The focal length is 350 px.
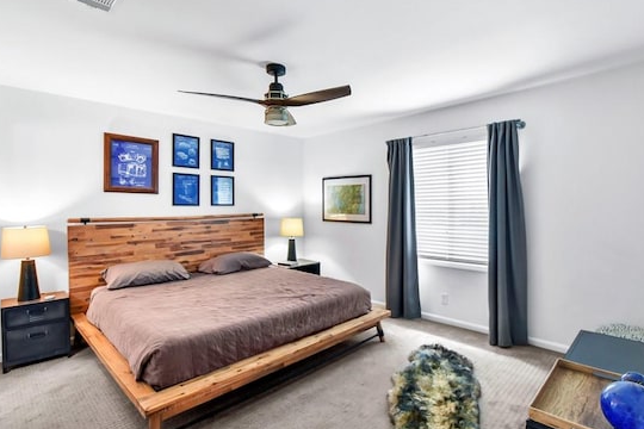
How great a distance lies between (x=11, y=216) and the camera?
3321mm

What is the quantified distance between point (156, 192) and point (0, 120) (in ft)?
5.02

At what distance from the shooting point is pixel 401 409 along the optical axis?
2.36 metres

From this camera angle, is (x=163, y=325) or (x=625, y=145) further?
(x=625, y=145)

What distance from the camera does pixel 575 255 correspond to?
3.17 meters

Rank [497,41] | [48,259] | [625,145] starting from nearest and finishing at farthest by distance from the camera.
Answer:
[497,41], [625,145], [48,259]

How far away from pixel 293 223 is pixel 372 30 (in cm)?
341

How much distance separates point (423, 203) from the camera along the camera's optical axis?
14.2 feet

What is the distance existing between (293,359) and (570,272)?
2.61 metres

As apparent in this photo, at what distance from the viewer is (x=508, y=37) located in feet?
7.62

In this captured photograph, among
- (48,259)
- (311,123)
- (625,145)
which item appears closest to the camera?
(625,145)

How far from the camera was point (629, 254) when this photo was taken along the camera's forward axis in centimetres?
288

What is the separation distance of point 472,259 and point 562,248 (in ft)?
2.87

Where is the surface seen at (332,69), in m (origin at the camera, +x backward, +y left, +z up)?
(-2.87, -0.09, 1.22)

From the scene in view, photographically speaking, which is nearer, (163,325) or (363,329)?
(163,325)

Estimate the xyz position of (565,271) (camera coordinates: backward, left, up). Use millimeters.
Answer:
(-3228, -2262, -520)

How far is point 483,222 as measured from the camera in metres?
3.79

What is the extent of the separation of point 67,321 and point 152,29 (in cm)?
275

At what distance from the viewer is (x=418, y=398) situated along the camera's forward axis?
8.00 feet

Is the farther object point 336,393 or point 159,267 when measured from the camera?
point 159,267

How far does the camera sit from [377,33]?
228 cm

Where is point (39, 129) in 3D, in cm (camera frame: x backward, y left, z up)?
(-346, 280, 85)

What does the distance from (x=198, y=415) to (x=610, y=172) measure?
12.4 ft
